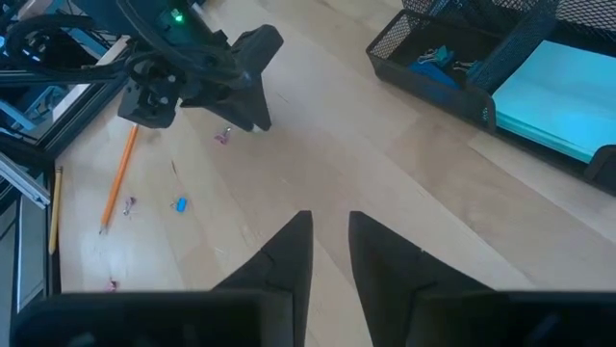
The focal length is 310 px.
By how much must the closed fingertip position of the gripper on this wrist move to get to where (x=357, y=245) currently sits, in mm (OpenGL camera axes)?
(5, -3, 15)

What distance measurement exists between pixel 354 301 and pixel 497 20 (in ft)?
0.76

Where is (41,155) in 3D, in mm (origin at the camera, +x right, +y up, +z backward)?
(-509, 35, -590)

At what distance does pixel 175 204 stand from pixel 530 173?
1.162 feet

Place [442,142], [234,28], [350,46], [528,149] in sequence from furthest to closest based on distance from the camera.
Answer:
1. [234,28]
2. [350,46]
3. [442,142]
4. [528,149]

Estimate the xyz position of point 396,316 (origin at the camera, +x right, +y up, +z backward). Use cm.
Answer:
(1.9, -3.1, -6.8)

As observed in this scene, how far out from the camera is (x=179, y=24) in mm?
253

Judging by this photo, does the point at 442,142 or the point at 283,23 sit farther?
the point at 283,23

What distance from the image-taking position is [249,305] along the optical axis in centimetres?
3.4

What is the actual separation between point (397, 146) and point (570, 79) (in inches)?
4.93

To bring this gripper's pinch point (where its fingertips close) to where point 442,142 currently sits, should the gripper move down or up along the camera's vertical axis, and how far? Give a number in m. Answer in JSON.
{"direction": "up", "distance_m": 0.044}

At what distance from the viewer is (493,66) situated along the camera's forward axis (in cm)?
21.8

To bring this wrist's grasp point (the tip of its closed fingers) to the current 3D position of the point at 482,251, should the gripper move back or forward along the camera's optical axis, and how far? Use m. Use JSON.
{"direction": "forward", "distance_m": 0.097}

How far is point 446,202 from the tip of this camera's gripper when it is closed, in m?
0.15

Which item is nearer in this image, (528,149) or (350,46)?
(528,149)

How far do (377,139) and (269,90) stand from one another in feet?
0.53

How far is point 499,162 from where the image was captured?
22.4 centimetres

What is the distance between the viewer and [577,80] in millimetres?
212

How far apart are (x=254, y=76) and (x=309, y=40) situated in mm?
167

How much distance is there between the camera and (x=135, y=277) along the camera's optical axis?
35.7 centimetres

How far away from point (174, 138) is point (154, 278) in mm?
190

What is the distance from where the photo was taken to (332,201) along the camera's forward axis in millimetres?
275

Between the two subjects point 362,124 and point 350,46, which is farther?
point 350,46

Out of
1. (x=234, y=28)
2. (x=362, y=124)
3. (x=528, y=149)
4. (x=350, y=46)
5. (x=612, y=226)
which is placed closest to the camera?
(x=612, y=226)

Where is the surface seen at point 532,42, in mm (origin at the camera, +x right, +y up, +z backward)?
(168, 98, -230)

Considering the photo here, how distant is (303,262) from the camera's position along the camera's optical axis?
0.231 feet

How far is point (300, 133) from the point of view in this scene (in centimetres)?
32.6
